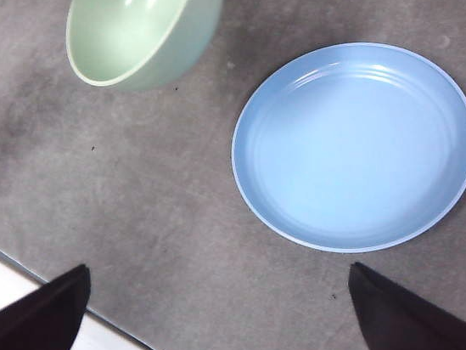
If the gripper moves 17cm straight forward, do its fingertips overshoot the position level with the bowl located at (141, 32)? no
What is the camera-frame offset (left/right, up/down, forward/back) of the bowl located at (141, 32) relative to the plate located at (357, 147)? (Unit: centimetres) left 19, then up 10, then back 2
